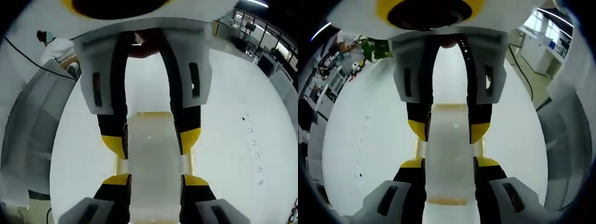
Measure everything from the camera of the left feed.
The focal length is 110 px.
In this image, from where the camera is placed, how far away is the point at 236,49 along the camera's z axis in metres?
2.450

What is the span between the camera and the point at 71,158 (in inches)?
8.48

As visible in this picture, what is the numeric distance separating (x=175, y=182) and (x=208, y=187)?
0.142 meters

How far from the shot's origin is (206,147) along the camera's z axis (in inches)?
8.65

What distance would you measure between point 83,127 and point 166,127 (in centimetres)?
21.9

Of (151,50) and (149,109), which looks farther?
(149,109)

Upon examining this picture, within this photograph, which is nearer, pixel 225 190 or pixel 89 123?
pixel 225 190

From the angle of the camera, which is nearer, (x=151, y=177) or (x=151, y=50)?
(x=151, y=50)

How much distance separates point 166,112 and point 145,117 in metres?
0.054

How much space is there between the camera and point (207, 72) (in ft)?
0.228

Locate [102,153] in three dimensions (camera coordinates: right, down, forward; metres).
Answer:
(-0.107, 0.093, 0.224)

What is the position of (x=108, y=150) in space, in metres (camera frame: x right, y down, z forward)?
(-0.092, 0.085, 0.228)

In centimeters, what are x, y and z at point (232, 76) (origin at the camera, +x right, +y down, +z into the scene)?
(36.9, -17.1, 37.5)

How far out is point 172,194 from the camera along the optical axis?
170mm

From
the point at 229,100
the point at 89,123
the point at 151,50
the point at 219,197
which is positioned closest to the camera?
the point at 151,50

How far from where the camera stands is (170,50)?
0.207 ft

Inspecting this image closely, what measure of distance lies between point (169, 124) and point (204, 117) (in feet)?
0.319

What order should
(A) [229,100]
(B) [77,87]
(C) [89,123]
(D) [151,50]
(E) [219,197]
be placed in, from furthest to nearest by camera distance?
(B) [77,87] → (A) [229,100] → (C) [89,123] → (E) [219,197] → (D) [151,50]

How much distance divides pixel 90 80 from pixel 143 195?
0.214 meters

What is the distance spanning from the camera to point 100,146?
0.768 ft

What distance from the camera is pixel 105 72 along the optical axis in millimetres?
71

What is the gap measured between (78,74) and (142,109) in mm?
788

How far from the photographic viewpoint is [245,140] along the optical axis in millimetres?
216
